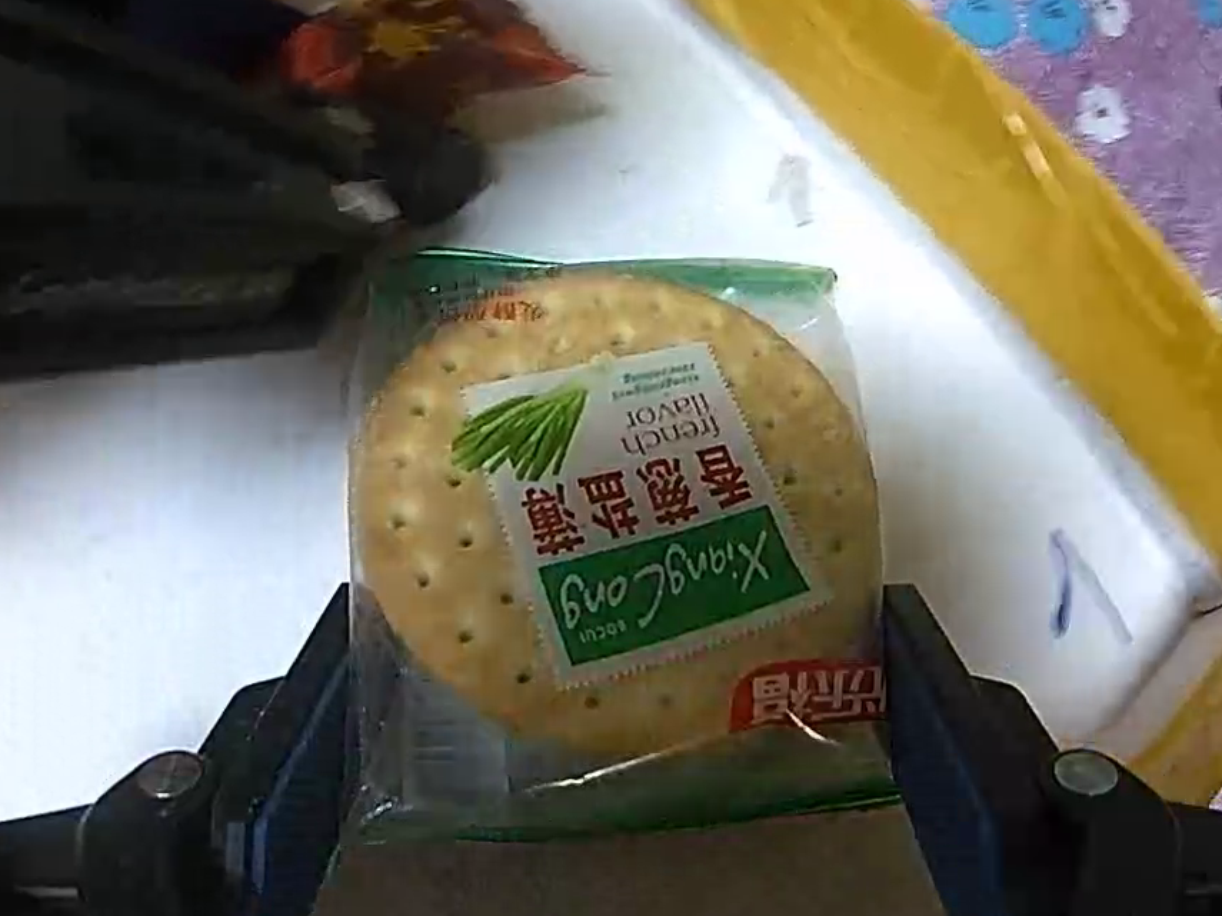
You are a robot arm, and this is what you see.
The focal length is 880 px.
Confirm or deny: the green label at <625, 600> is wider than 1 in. no
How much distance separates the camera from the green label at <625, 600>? 10 cm
